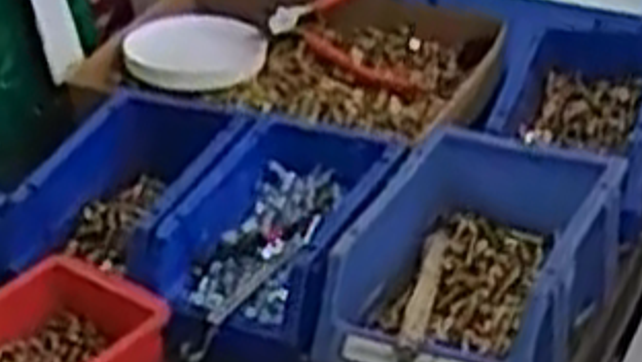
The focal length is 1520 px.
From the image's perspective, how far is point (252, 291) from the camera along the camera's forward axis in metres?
0.877

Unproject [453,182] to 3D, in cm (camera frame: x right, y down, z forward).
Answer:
(8.1, 0.1, 93.0)

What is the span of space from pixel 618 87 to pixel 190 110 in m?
0.282

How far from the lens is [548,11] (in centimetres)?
105.0

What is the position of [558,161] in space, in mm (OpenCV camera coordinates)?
(141, -12, 908)

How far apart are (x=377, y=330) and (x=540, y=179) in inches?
6.38

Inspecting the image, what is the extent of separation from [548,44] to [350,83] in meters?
0.143

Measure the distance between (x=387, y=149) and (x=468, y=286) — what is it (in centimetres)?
10.2

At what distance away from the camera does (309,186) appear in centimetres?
94.7

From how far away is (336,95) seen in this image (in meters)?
1.028

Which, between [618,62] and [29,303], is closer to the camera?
[29,303]

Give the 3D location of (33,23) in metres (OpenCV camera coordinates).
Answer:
(-0.200, -0.109, 1.057)

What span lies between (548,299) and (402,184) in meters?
0.150

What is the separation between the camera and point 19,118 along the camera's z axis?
105.7 cm

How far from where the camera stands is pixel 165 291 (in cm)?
89.7

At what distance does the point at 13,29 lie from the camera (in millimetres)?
1055

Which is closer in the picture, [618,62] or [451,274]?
[451,274]

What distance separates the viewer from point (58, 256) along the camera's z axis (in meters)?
0.891

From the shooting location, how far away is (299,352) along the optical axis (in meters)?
0.842

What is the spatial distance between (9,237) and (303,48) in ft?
0.863
